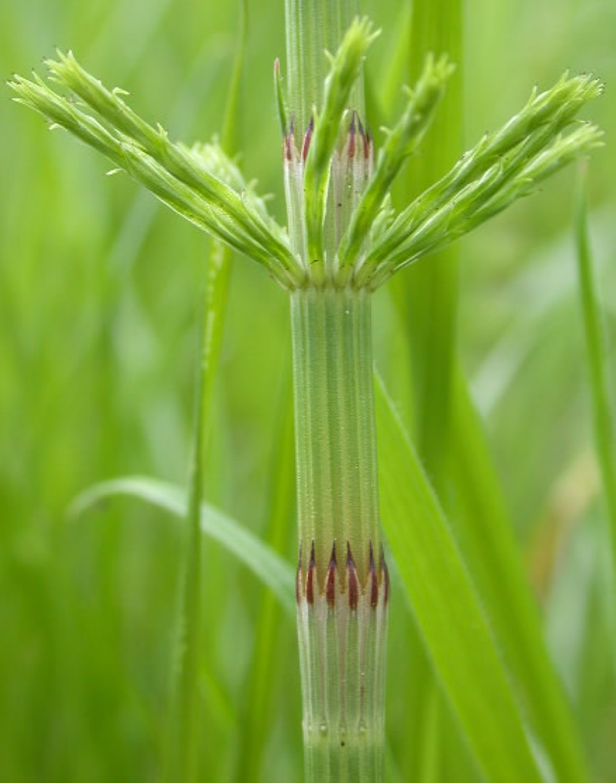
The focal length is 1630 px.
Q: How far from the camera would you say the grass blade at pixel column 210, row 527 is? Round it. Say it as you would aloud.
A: Eleven centimetres
